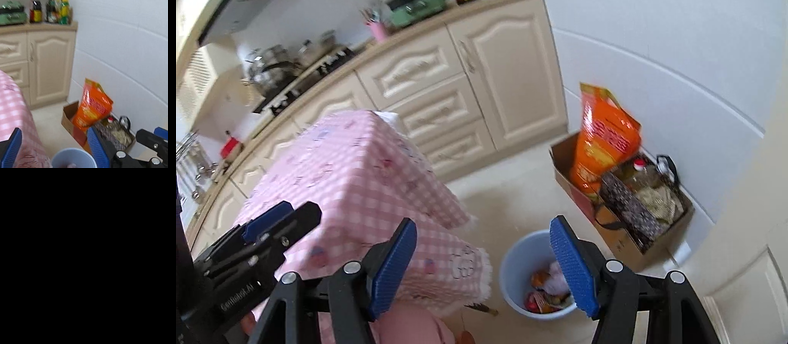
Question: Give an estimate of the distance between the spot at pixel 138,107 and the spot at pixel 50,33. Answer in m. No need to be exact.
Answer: 0.79

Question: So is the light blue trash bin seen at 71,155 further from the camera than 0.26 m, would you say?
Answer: yep

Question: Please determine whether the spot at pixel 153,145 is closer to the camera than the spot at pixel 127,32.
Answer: yep

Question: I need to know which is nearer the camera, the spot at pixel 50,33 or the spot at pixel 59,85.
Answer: spot at pixel 50,33

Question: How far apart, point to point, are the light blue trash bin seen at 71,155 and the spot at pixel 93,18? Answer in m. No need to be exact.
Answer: 0.91

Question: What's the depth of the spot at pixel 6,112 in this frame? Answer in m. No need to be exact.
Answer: 0.19

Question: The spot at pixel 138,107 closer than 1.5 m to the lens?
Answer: yep

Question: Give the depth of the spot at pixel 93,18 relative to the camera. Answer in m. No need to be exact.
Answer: 0.85

